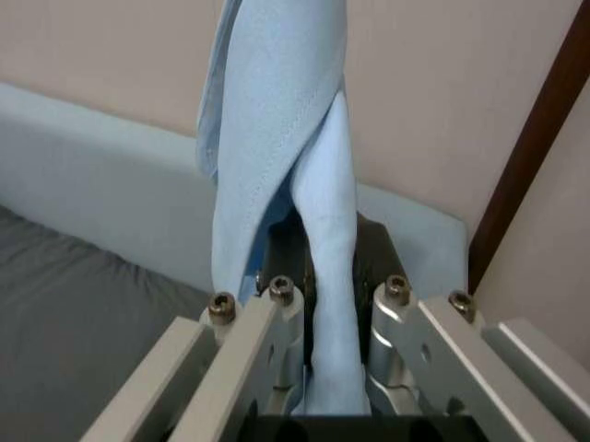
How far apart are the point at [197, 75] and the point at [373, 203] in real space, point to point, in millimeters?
around 502 mm

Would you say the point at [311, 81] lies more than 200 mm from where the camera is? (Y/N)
N

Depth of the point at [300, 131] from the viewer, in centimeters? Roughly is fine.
around 12 cm

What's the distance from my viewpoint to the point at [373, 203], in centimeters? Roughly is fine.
around 75 cm

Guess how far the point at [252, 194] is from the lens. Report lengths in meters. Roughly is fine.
around 0.13 m

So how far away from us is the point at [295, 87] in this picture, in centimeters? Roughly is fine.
around 12 cm

